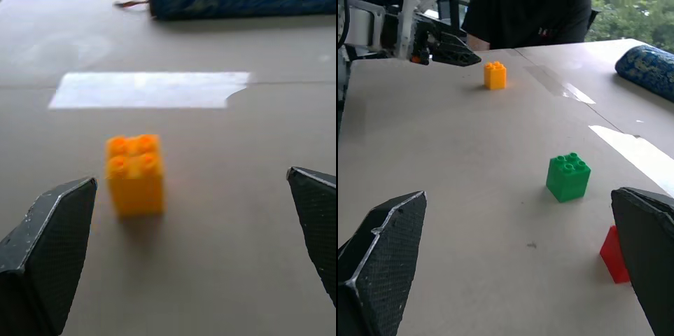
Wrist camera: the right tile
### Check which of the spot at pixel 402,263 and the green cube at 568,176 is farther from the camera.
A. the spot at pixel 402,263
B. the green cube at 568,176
B

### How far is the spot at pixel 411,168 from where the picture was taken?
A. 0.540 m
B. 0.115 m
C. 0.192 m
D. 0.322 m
D

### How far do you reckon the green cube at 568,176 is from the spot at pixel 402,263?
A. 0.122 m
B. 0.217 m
B

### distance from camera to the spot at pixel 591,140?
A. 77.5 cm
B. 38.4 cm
B

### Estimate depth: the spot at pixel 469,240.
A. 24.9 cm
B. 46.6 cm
A

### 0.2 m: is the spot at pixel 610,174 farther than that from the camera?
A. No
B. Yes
B

